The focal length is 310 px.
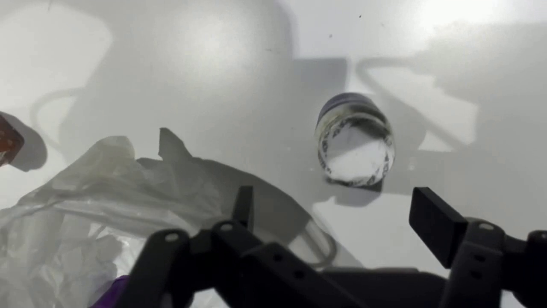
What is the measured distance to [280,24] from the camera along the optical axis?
23.4 centimetres

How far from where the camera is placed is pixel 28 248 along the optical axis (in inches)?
9.80

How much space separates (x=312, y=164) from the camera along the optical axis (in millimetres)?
265

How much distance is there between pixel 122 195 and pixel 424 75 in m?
0.226

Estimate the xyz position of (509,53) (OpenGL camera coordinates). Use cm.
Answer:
(16.0, 7.0, -21.5)

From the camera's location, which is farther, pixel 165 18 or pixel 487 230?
pixel 165 18

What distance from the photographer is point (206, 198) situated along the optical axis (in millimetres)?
289

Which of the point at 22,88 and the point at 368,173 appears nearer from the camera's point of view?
the point at 368,173

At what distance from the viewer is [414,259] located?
0.278 metres

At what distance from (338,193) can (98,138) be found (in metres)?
0.225

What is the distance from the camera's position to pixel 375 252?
0.925 ft

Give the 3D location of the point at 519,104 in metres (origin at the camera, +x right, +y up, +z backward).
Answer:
(0.174, 0.037, -0.224)

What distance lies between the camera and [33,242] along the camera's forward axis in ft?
0.824

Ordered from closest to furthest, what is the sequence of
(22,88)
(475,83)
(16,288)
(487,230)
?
(487,230), (475,83), (16,288), (22,88)

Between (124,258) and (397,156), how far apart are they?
0.941ft

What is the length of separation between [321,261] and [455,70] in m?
0.195

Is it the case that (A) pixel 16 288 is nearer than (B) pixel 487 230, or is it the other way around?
(B) pixel 487 230

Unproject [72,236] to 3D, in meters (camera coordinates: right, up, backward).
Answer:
(-0.188, -0.075, -0.292)

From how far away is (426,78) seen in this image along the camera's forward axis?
0.751ft

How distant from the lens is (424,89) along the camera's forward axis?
0.232 m

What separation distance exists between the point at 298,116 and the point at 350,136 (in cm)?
8.8

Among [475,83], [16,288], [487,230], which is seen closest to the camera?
[487,230]

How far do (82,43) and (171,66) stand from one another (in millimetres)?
80
